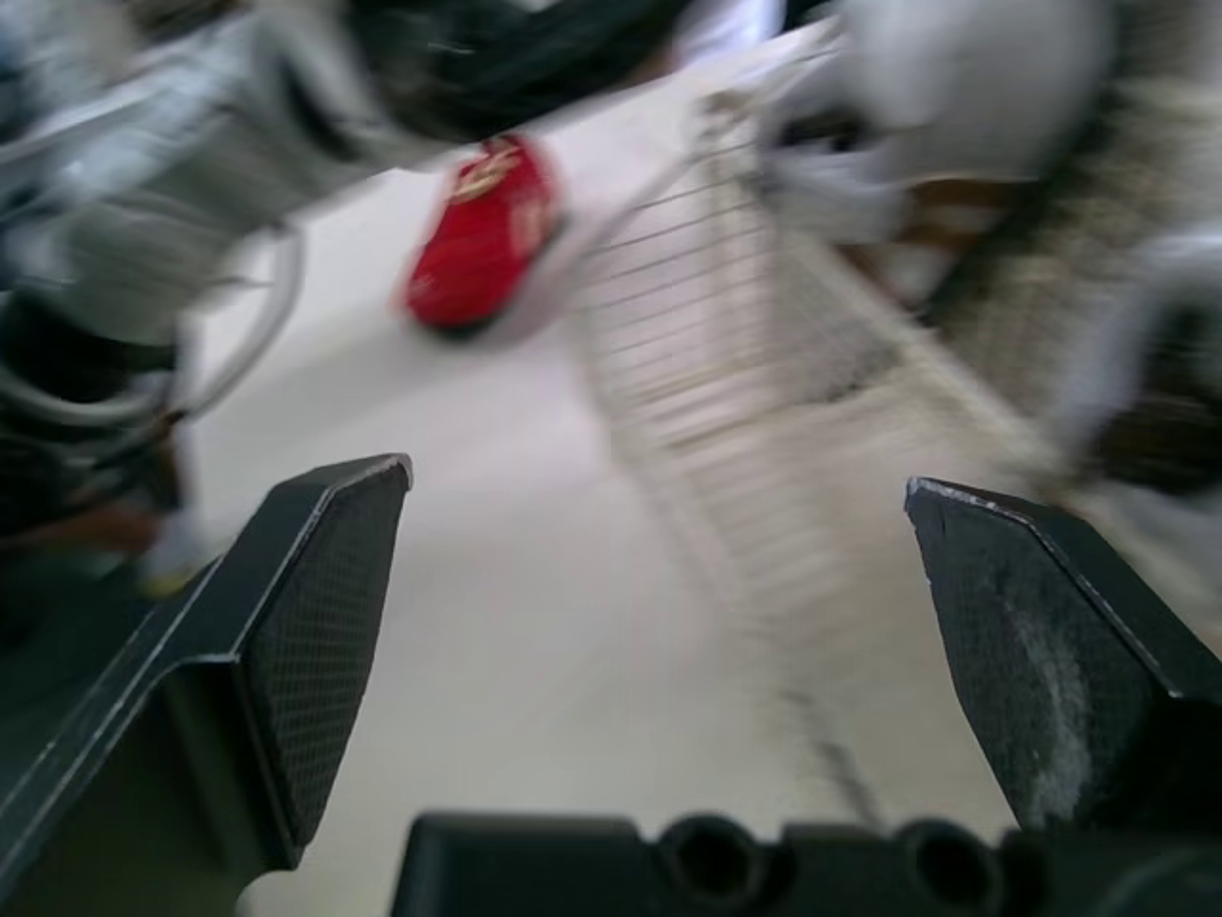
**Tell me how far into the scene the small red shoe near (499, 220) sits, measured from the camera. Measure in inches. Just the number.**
18.7

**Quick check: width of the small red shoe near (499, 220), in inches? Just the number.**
2.5

